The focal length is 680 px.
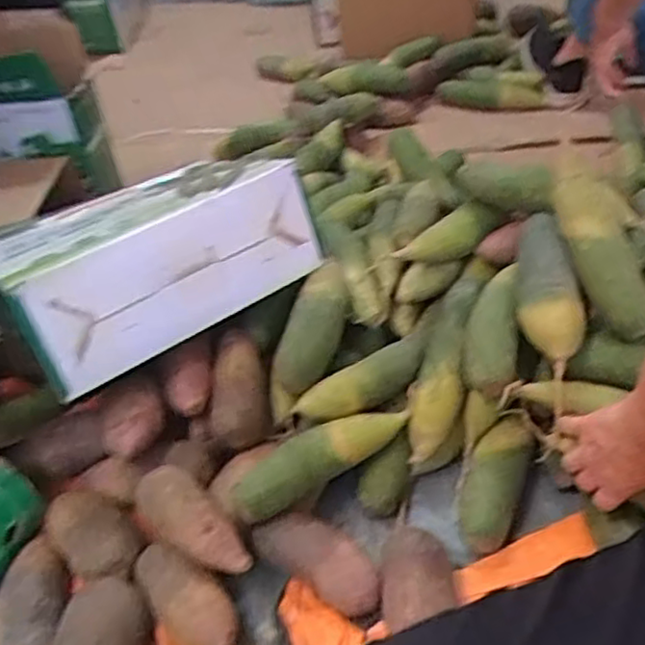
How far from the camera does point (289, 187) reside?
32.12 inches

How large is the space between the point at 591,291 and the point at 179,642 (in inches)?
20.69

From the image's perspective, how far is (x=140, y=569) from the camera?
26.40 inches

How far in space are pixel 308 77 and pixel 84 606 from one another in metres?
1.292

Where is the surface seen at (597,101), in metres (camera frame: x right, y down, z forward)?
(0.556, -0.447, 1.378)

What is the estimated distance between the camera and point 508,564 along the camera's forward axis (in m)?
0.698

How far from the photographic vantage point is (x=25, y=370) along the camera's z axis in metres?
0.937

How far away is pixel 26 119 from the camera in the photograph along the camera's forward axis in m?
1.164

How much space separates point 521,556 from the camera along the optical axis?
2.297 feet

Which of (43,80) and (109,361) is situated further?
(43,80)

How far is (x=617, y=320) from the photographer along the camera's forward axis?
2.277ft

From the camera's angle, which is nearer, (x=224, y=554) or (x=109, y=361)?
(x=224, y=554)

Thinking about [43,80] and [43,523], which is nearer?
[43,523]

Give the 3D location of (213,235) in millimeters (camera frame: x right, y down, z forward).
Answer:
(-121, -96, 754)

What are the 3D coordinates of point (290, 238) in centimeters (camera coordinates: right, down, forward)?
(-3.9, -10.2, 82.5)

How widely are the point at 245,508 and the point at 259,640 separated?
0.125 meters

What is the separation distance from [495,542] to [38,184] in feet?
2.972

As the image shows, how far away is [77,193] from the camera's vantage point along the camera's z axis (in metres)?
1.206

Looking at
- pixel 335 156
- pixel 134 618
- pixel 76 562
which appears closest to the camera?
pixel 134 618

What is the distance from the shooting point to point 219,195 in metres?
0.761

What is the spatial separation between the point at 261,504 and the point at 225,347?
0.664 feet

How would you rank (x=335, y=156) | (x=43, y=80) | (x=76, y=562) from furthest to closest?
(x=335, y=156)
(x=43, y=80)
(x=76, y=562)

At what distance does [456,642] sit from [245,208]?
58.1 centimetres
